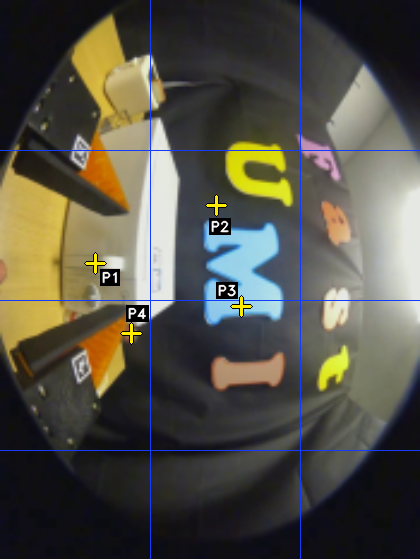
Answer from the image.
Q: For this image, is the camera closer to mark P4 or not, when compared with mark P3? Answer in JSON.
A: {"answer": true}
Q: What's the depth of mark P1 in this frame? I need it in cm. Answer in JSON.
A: {"answer_cm": 24.3}
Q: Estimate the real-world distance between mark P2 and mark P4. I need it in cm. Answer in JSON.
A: {"answer_cm": 53.6}
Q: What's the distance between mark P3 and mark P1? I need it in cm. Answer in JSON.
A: {"answer_cm": 50.6}
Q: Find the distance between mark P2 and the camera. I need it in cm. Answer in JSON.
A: {"answer_cm": 65.0}
